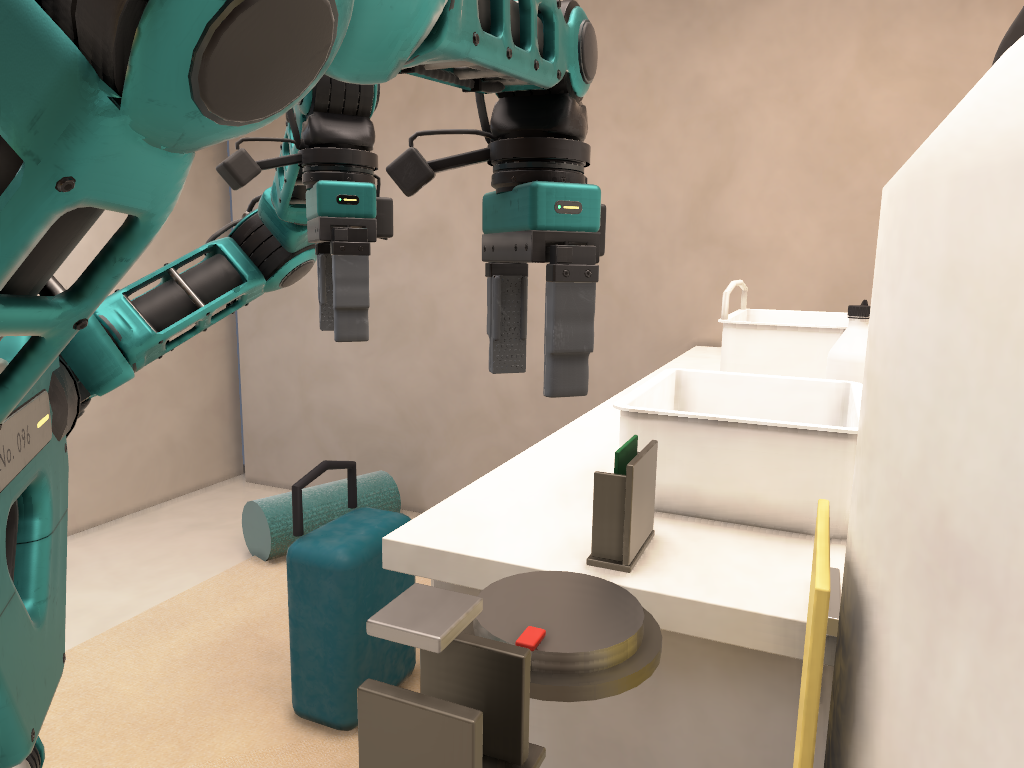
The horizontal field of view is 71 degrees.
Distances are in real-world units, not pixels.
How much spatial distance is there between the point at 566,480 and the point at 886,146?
214.5 cm

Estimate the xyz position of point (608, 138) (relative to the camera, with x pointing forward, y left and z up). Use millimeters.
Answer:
(2910, -394, 1002)

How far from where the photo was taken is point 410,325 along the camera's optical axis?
341.8cm

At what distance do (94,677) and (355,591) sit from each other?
938 millimetres

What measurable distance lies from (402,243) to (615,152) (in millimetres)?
1084

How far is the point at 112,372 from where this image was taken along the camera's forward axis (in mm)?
719

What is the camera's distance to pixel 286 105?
0.239 metres

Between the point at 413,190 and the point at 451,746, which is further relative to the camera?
the point at 413,190

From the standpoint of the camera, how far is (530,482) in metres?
1.071

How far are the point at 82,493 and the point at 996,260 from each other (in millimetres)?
3670

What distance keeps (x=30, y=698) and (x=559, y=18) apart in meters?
0.574

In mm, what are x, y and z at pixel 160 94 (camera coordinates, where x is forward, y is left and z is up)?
(201, 99, 82)

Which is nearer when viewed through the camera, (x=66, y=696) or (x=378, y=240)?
(x=66, y=696)

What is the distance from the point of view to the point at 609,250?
9.769 ft

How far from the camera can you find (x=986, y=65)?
2376 mm

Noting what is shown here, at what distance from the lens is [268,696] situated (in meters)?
2.023

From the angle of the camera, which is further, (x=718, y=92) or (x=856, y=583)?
(x=718, y=92)

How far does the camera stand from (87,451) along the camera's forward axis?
3240 millimetres

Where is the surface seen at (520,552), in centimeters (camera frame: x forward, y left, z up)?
(81.4, -1.0, -19.2)

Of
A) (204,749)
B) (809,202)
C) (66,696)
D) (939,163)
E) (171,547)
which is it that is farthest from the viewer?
(171,547)

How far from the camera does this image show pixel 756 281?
2765 millimetres

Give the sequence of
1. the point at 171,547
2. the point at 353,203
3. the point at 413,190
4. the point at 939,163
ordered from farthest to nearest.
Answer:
the point at 171,547
the point at 353,203
the point at 413,190
the point at 939,163

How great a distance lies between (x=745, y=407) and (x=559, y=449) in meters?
0.332
